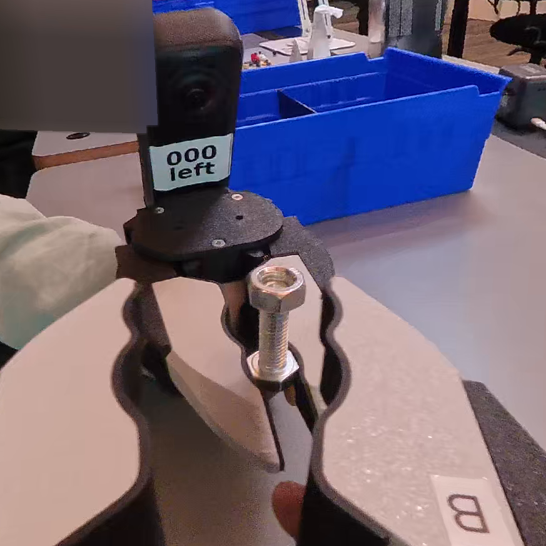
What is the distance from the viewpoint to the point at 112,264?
295mm

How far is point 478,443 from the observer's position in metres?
0.080

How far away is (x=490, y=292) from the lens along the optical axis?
373 millimetres

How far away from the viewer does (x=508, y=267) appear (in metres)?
0.398

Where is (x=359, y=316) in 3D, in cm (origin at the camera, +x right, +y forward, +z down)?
(1.9, 11.2, 1.0)

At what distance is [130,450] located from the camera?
7.4 centimetres

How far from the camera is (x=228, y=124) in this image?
0.764 ft

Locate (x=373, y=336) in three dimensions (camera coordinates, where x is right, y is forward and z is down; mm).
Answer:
(20, 104, 14)

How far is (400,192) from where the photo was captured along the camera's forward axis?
19.44 inches

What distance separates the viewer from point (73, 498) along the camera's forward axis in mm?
66

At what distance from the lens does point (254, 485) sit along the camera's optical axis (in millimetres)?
243

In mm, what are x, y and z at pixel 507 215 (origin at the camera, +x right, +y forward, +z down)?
(208, 473, -48)
